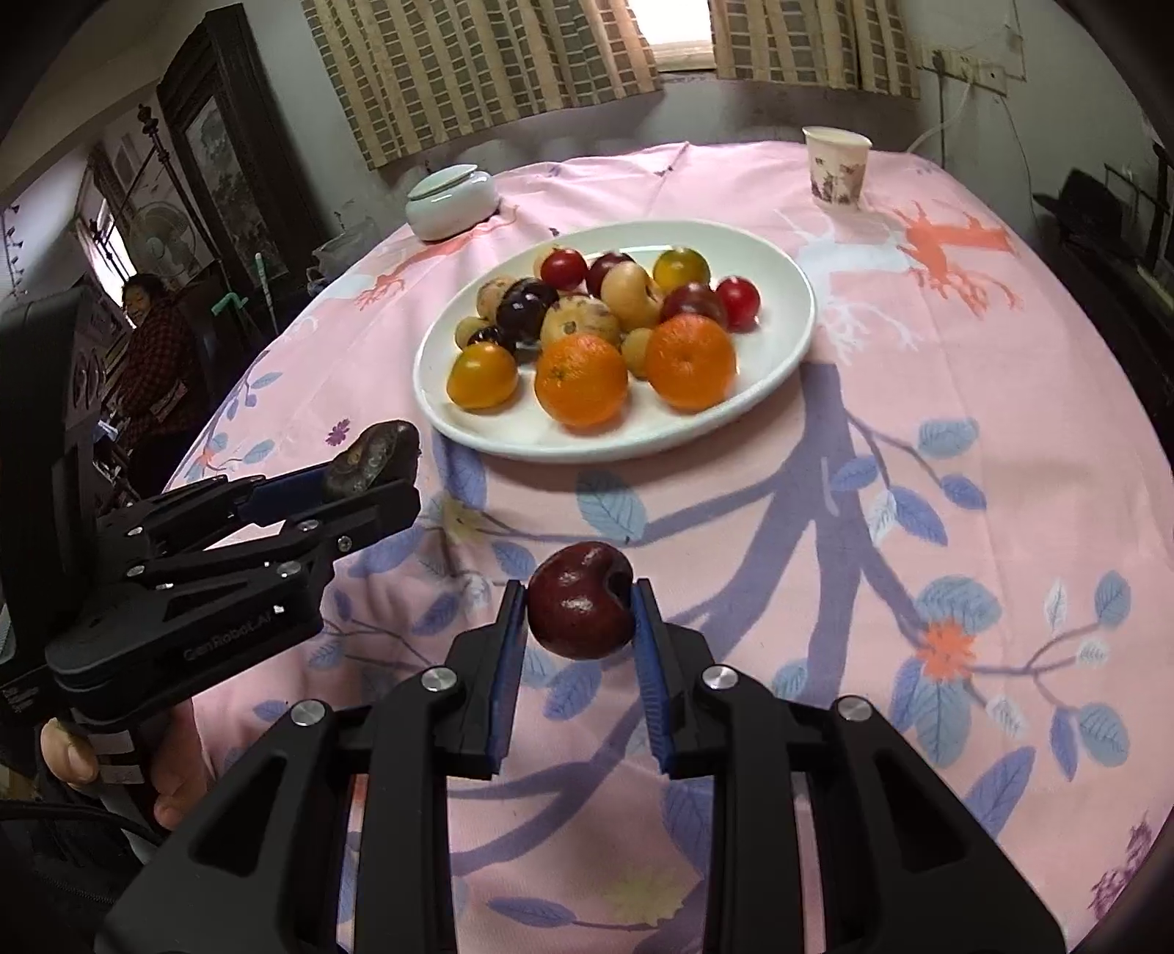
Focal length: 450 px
1. To push the paper cup toward the orange at (580, 379), should I put my hand on the right or left side of the paper cup, as seen from the camera?
right
2. An arm moving in from the image's left side grabs the first object it reaches horizontally. Which is it, the orange at (580, 379) or the paper cup?
the orange
